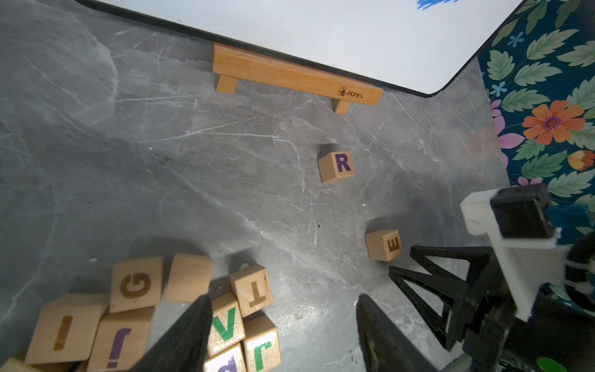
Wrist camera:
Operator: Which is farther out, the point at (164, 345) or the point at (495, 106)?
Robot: the point at (495, 106)
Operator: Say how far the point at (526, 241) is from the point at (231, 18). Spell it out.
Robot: eleven inches
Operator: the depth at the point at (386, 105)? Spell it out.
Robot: thirteen inches
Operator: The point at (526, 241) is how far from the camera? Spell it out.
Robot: six inches
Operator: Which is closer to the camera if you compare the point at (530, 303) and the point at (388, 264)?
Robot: the point at (530, 303)
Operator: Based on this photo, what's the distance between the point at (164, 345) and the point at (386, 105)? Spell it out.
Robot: fifteen inches
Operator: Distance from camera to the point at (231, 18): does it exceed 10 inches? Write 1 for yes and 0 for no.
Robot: 0
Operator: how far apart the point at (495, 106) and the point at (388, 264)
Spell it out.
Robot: twenty-two inches
